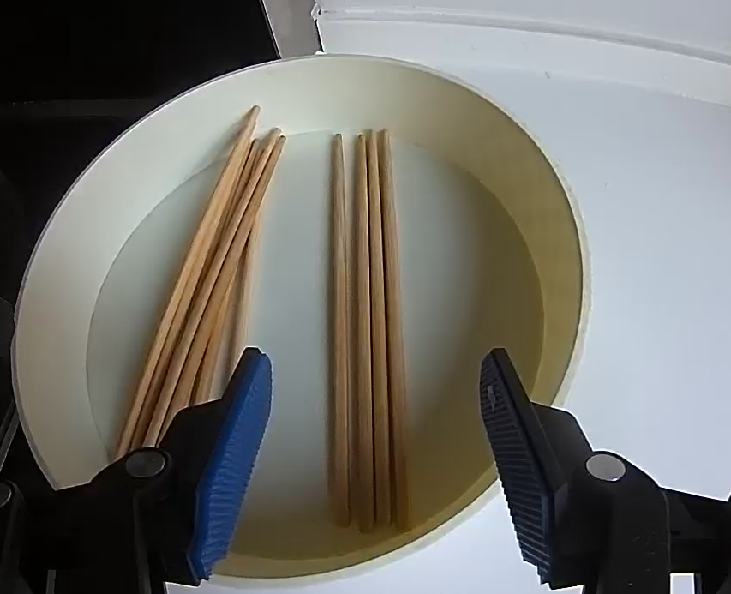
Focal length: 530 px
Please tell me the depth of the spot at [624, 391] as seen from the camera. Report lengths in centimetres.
25.8 centimetres
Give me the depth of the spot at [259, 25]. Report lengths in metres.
0.332 metres
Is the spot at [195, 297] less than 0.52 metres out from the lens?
yep
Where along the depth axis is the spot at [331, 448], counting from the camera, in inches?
9.6 inches
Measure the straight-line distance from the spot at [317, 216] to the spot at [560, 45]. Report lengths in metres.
0.236 metres
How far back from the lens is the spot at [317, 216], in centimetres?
31.1 centimetres
